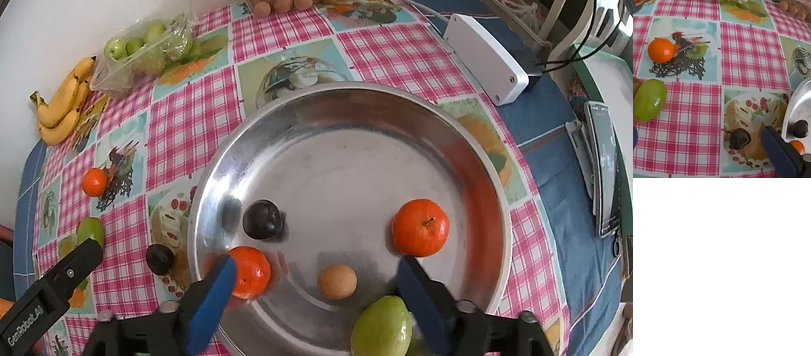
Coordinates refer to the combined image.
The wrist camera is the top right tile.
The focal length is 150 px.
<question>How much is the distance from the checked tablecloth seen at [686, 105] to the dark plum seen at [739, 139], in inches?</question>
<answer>3.2</answer>
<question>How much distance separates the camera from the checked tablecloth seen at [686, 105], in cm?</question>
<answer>18.9</answer>
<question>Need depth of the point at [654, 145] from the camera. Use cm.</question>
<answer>16.1</answer>
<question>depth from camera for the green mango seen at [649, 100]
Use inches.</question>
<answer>5.9</answer>
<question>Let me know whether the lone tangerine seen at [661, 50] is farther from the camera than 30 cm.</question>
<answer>no</answer>
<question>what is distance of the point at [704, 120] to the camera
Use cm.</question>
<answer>18.8</answer>
